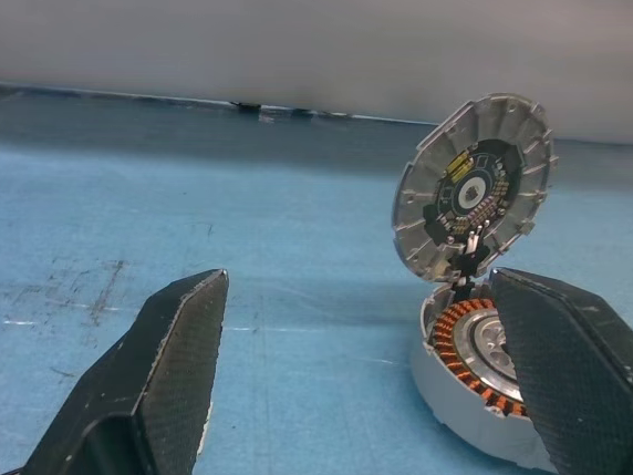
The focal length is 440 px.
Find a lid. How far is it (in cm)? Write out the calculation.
Position in the image: (477, 176)
Opposite edges: (399, 256), (545, 121)
Size in the image = sqrt((545 - 399)^2 + (256 - 121)^2) = 199 px
True size ≈ 9.4 cm
Distance from the camera = focal length * true size / size in the image = 440 * 9.4 / 199 = 20.8 cm
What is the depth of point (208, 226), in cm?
31.1
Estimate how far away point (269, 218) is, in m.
0.333
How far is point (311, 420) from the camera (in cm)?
17.8
